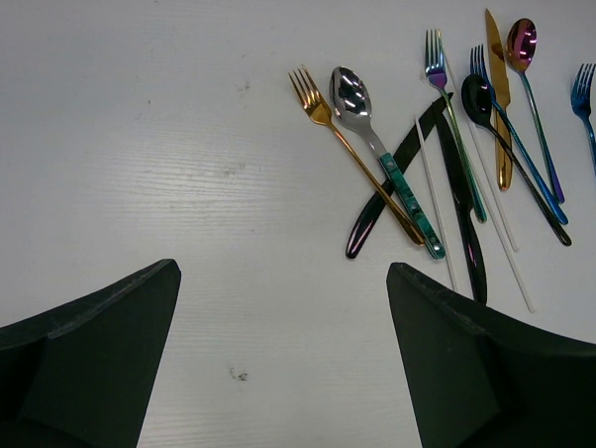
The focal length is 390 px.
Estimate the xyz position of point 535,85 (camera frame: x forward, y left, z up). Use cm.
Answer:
(43.6, -27.0, 15.7)

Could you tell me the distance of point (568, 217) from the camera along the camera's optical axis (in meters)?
0.413

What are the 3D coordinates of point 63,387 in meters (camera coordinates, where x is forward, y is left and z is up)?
(0.078, 0.048, -0.033)

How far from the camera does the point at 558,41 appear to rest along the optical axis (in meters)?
0.453

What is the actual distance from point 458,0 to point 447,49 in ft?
0.221

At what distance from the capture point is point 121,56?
368 mm

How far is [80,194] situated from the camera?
13.38 inches

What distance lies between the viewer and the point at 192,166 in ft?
1.181

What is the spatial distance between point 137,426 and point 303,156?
29.8cm

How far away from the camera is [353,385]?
34.7 centimetres

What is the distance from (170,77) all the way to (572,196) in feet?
1.443

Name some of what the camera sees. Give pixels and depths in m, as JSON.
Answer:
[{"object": "teal handle", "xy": [402, 187], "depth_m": 0.373}, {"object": "gold fork", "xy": [326, 115], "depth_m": 0.385}, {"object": "magenta spoon", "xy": [521, 41], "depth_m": 0.421}, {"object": "black knife", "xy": [461, 204], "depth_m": 0.392}, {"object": "gold knife", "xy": [499, 91], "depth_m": 0.425}]

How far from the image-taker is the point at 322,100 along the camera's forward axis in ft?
1.269

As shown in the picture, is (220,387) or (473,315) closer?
(473,315)

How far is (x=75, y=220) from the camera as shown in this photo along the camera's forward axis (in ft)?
1.101

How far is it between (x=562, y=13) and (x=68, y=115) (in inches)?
22.07

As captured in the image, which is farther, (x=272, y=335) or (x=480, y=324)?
(x=272, y=335)
